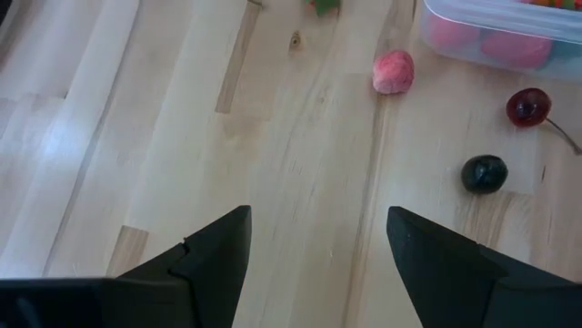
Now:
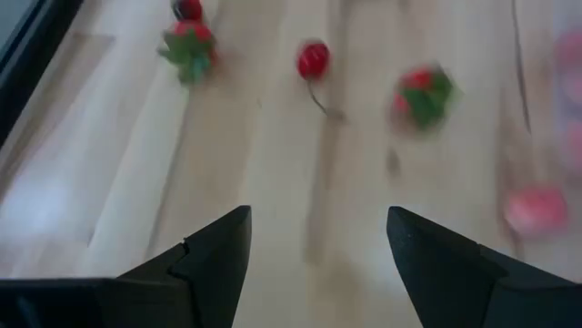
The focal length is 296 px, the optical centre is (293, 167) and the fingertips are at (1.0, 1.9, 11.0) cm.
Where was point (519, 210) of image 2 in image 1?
[376, 69]
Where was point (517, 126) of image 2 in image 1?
[404, 17]
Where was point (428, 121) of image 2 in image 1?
[322, 7]
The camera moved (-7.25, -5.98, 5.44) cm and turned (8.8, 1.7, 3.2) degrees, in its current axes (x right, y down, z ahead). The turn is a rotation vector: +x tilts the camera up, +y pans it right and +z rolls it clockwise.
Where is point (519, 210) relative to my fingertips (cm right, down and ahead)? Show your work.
Same point in image 1: (376, 69)
Lens distortion: small
With the camera's turn undone = (376, 69) rotated by (-8.8, -1.7, -3.2) degrees = (360, 114)
Disparity in x = 360 - 519 = -159 px
Pixels from centre = 360 - 293 = 67 px
Depth = (focal length * move right - pixels from centre * move ahead) / disparity = (296 * (-7.25) - 67 * 5.44) / (-159) = (-2146 - 364.48) / (-159) = -2510.48 / (-159) = 15.8 cm
Right of the camera: about 12.3 cm
Down from the camera: about 2.4 cm
From the fingertips = (right, down, depth) - fingertips = (12.3, 2.4, 15.8) - (1.0, 1.9, 11.0) = (11.3, 0.5, 4.8) cm
Would the fingertips close on that exact spot? no
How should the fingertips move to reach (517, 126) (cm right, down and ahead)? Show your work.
Same point in image 1: (404, 17)
Lens distortion: small
With the camera's turn undone = (404, 17) rotated by (-8.8, -1.7, -3.2) degrees = (381, 66)
Disparity in x = 381 - 517 = -136 px
Pixels from centre = 381 - 293 = 88 px
Depth = (focal length * move right - pixels from centre * move ahead) / disparity = (296 * (-7.25) - 88 * 5.44) / (-136) = (-2146 - 478.72) / (-136) = -2624.72 / (-136) = 19.3 cm
Right of the camera: about 14.9 cm
Down from the camera: about -2.7 cm
From the fingertips = (right, down, depth) - fingertips = (14.9, -2.7, 19.3) - (1.0, 1.9, 11.0) = (13.9, -4.6, 8.3) cm
Would the fingertips close on that exact spot? no
